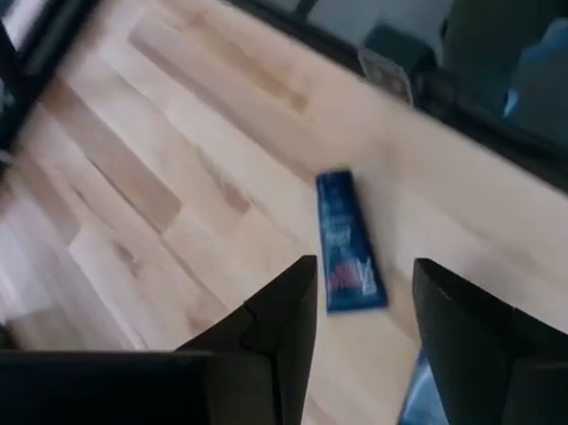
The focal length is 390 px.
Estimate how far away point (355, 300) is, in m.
0.27
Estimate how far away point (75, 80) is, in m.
0.47
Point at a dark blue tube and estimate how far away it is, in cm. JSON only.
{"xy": [346, 240], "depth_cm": 27.0}
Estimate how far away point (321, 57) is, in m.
0.33
